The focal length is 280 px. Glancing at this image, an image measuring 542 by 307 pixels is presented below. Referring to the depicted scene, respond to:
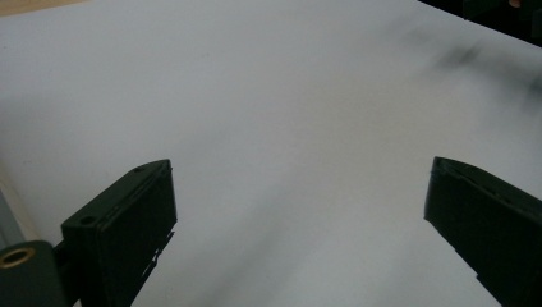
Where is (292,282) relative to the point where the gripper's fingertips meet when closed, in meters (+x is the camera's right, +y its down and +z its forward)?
(0.002, 0.066, 0.045)

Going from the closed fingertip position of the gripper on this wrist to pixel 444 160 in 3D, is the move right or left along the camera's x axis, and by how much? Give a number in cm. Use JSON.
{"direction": "right", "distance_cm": 4.4}

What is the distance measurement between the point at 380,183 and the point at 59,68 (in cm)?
29.9

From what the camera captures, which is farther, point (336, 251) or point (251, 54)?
point (251, 54)

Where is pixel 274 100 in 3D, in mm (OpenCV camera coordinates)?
(3, -50, 262)

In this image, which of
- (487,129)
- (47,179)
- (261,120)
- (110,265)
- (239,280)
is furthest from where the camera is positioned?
(487,129)

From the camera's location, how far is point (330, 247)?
0.575 feet

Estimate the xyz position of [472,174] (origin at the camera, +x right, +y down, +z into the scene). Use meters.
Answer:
(0.056, 0.006, 0.077)

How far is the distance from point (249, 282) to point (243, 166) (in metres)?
0.08

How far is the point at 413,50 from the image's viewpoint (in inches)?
14.47

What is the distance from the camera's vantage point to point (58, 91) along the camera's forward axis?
0.23 metres

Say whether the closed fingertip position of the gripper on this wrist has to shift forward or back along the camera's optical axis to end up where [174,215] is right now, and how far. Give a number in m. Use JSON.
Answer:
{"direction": "back", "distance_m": 0.023}

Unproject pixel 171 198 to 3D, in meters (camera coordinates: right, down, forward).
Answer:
(-0.032, 0.014, 0.089)

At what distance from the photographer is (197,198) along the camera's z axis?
18.5 cm

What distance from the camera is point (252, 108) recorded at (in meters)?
0.25

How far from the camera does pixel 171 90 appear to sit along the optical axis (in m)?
0.25

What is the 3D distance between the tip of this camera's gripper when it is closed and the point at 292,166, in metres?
0.10

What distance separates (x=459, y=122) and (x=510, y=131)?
0.05m

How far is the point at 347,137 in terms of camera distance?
0.24m

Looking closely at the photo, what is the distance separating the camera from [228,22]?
1.151 ft

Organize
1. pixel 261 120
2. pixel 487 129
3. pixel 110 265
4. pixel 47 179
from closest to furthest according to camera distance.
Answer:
pixel 110 265
pixel 47 179
pixel 261 120
pixel 487 129

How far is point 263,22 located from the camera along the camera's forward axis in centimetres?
36.4

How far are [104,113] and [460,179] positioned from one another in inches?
9.53

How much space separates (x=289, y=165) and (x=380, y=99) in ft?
0.46

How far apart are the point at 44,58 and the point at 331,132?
0.28 metres

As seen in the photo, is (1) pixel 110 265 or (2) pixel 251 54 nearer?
(1) pixel 110 265
